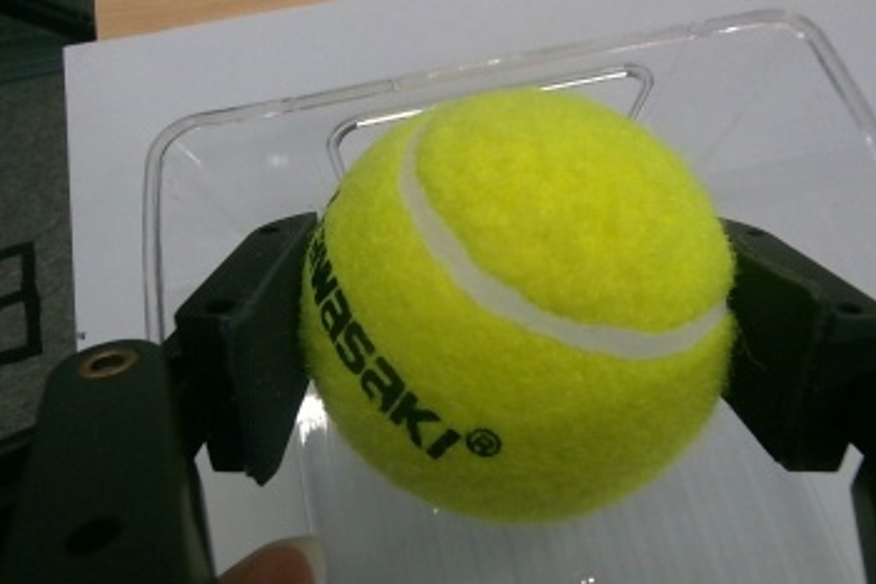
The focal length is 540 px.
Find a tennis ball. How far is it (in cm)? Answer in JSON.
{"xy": [517, 325], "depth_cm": 6.9}
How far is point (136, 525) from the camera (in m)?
0.051
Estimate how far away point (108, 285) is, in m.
0.182
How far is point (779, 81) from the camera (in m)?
0.214
